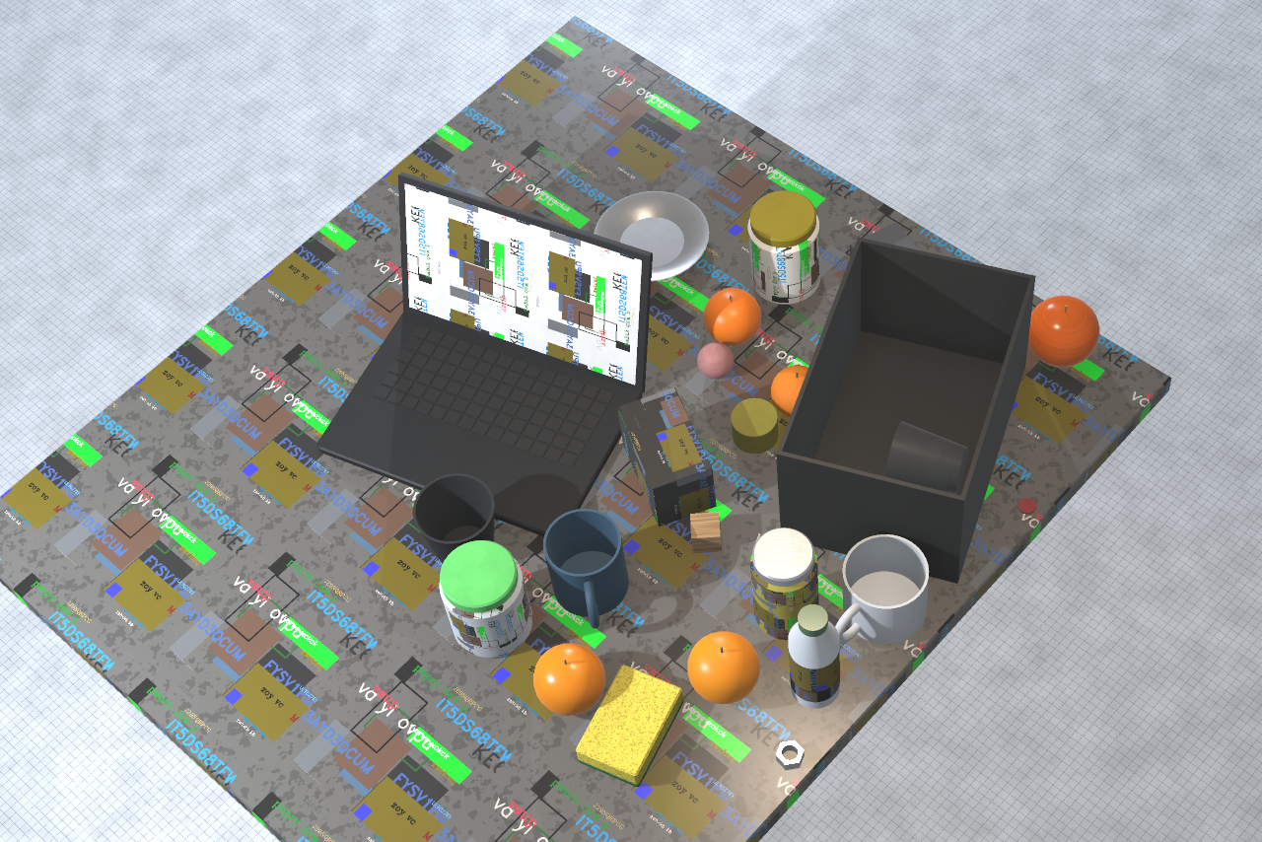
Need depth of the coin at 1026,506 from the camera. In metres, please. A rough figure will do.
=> 2.3 meters
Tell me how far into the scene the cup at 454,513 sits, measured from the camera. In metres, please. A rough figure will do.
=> 2.3 meters
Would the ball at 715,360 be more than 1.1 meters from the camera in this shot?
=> Yes
